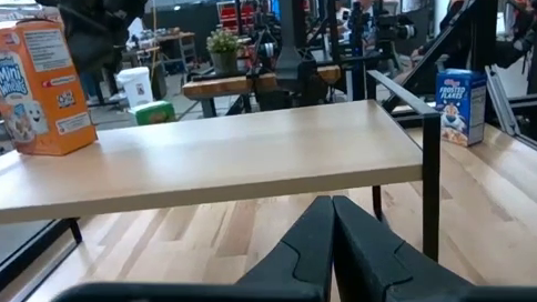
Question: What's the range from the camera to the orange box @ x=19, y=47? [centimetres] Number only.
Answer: 30.6

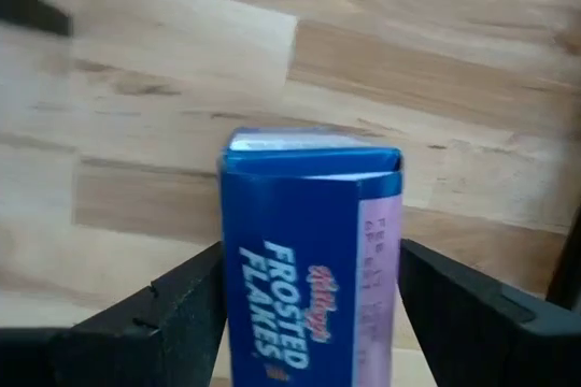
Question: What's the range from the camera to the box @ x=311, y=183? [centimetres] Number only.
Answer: 7.8

